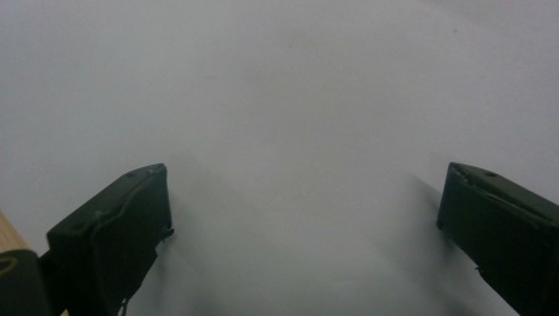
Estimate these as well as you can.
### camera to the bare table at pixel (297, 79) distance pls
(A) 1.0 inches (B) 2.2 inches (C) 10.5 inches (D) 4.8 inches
D

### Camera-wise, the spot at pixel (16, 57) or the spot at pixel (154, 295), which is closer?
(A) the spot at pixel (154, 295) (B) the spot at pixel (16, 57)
A

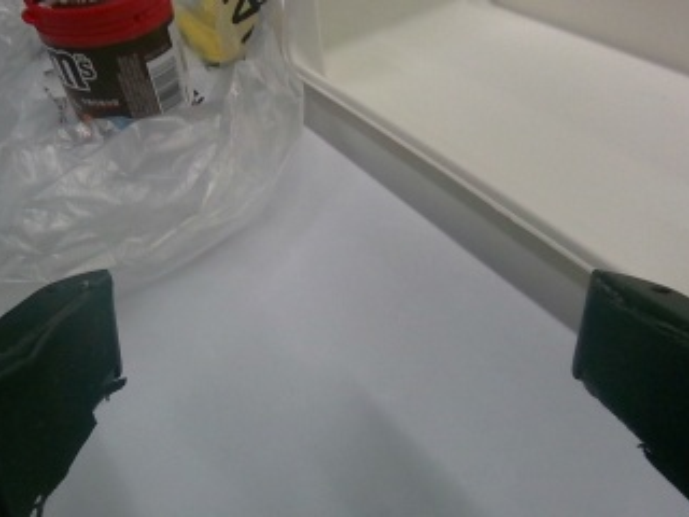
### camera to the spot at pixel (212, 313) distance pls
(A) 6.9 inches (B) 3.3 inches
A

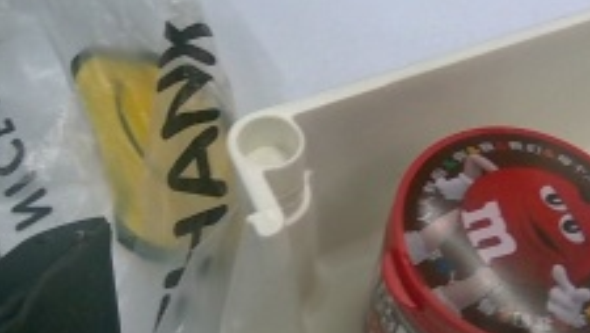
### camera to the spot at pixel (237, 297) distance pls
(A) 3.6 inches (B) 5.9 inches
B

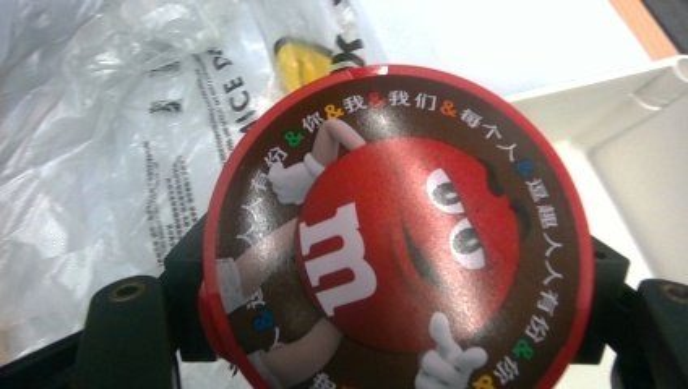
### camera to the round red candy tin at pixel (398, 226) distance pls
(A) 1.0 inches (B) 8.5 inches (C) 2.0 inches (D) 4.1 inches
C

